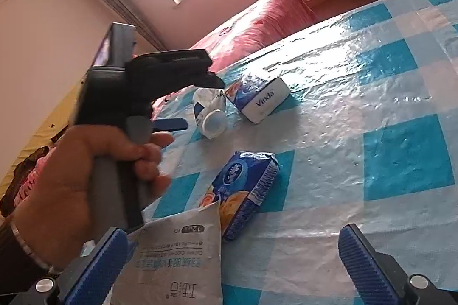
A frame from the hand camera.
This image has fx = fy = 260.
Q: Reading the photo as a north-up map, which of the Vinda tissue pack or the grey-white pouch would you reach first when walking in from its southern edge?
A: the grey-white pouch
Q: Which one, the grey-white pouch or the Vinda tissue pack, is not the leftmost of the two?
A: the Vinda tissue pack
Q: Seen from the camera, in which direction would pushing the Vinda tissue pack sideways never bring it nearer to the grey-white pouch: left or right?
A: right
